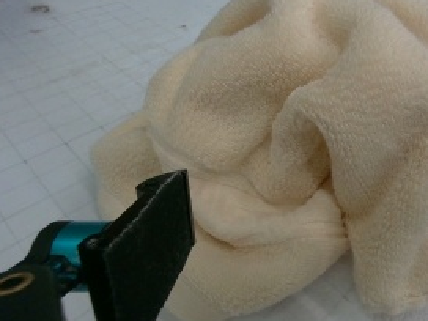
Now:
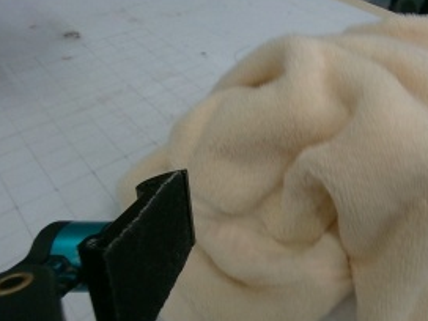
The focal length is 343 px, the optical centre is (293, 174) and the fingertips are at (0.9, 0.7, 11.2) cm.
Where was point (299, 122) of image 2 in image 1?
[286, 62]
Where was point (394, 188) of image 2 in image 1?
[392, 123]
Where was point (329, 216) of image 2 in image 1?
[322, 170]
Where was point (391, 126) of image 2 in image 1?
[388, 55]
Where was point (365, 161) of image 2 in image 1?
[361, 94]
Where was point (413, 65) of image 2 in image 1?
[407, 3]
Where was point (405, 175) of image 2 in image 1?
[404, 108]
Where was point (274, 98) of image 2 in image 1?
[259, 36]
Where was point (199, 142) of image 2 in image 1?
[178, 93]
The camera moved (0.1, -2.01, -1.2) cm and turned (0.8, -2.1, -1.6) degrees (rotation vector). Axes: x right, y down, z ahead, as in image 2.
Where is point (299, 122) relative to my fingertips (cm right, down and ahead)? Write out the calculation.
In image 1: (286, 62)
Lens distortion: small
Without the rotation = (286, 62) rotated by (-0.8, 2.1, 1.6) degrees = (302, 67)
Shift in y = 67 - 122 = -55 px
Pixels from centre = 67 - 174 = -107 px
Depth = (focal length * move down - pixels from centre * move ahead) / shift = (343 * (-2.01) - (-107) * (-1.2)) / (-55) = (-689.43 - 128.4) / (-55) = -817.83 / (-55) = 14.9 cm
Right of the camera = (x - centre x) * depth / focal length = (299 - 293) * 14.9 / 343 = 0.3 cm
Down from the camera = (y - centre y) * depth / focal length = (122 - 174) * 14.9 / 343 = -2.3 cm
Offset = (right, down, depth) - fingertips = (0.3, -2.3, 14.9) - (0.9, 0.7, 11.2) = (-0.6, -3.0, 3.7) cm
Between the fingers? no
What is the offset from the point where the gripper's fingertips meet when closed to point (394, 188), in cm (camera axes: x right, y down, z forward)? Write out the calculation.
In image 1: (392, 123)
Lens distortion: small
Without the rotation = (392, 123) rotated by (-0.8, 2.1, 1.6) degrees = (407, 130)
Shift in y = 130 - 188 = -58 px
Pixels from centre = 130 - 174 = -44 px
Depth = (focal length * move down - pixels from centre * move ahead) / shift = (343 * (-2.01) - (-44) * (-1.2)) / (-58) = (-689.43 - 52.8) / (-58) = -742.23 / (-58) = 12.8 cm
Right of the camera = (x - centre x) * depth / focal length = (394 - 293) * 12.8 / 343 = 3.8 cm
Down from the camera = (y - centre y) * depth / focal length = (188 - 174) * 12.8 / 343 = 0.5 cm
Offset = (right, down, depth) - fingertips = (3.8, 0.5, 12.8) - (0.9, 0.7, 11.2) = (2.9, -0.2, 1.6) cm
Between the fingers? no
